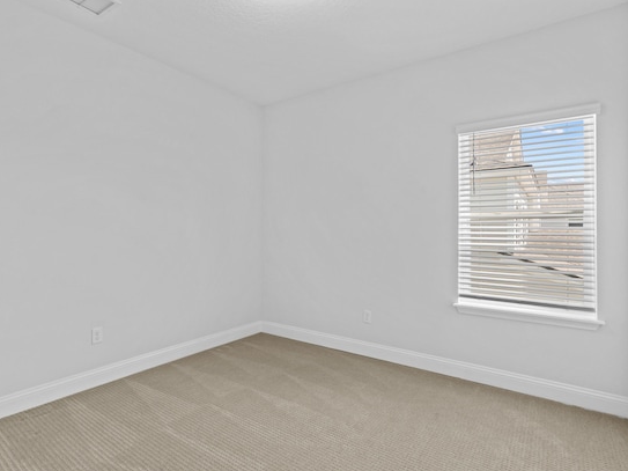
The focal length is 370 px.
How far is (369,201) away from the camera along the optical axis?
11.3 feet

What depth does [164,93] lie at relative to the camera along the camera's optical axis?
10.4 ft

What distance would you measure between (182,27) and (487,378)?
3420 millimetres

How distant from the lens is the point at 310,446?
6.62 feet

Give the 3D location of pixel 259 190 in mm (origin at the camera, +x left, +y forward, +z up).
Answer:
(620, 4174, 514)

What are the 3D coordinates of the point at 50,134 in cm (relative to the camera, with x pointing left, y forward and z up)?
(178, 245, 68)

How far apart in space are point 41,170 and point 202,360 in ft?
6.43

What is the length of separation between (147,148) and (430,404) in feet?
9.57

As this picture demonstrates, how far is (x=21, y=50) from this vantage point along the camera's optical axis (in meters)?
2.31

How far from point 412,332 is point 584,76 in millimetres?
2232

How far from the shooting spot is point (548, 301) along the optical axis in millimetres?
2640

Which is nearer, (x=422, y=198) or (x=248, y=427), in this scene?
(x=248, y=427)

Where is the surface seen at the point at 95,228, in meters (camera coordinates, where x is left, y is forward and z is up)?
(1.63, 2.70, 0.05)

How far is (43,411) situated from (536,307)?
340 centimetres

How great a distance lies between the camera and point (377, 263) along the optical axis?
3397mm

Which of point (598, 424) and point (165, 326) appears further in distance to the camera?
point (165, 326)

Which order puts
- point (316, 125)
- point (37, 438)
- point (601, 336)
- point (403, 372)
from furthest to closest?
1. point (316, 125)
2. point (403, 372)
3. point (601, 336)
4. point (37, 438)

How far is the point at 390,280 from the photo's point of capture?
3323 mm

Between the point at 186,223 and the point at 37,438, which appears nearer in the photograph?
the point at 37,438

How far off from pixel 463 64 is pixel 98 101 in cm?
282

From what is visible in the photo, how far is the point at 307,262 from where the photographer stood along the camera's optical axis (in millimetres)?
3871

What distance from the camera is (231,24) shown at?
2569 mm

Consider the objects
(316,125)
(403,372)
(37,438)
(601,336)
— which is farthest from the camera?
(316,125)
